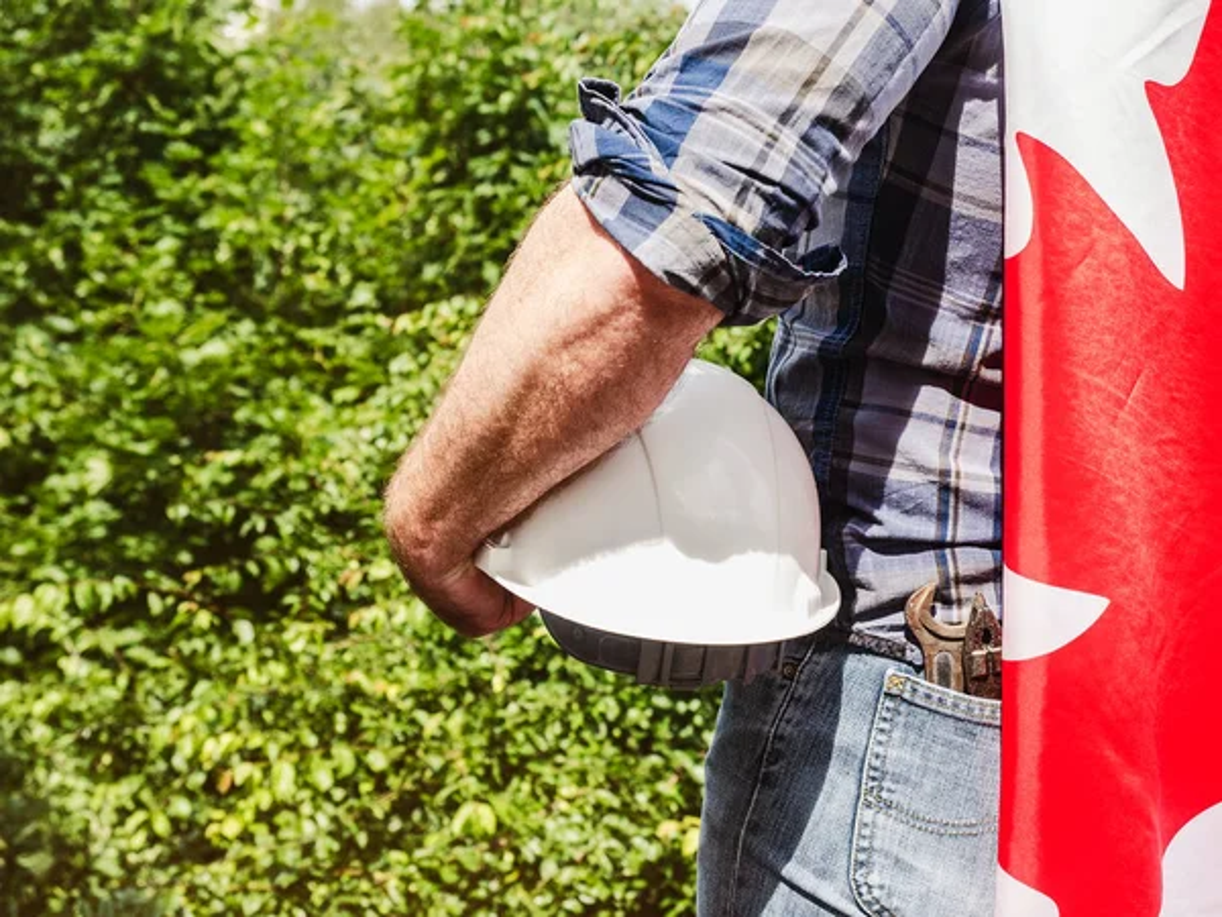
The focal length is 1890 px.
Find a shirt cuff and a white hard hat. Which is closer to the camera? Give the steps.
Shirt cuff: at (675, 223), depth ≈ 117.8 cm
White hard hat: at (681, 541), depth ≈ 133.1 cm
Comparison: 117.8 < 133.1
Closer: shirt cuff
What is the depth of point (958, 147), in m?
1.31
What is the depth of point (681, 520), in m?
1.33
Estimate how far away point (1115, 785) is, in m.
1.25
